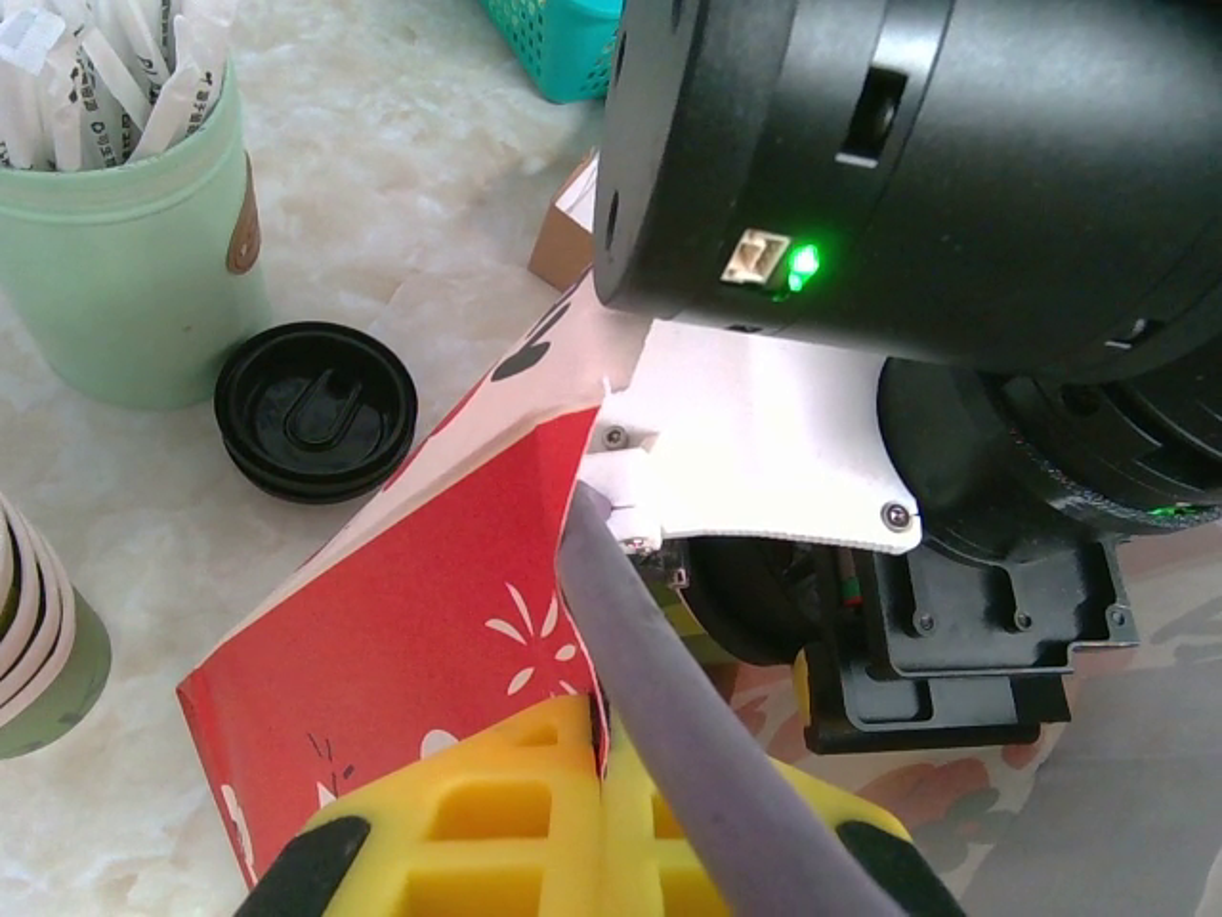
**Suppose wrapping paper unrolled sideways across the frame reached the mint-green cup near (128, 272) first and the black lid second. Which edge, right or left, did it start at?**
left

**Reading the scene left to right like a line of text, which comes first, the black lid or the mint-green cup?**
the mint-green cup

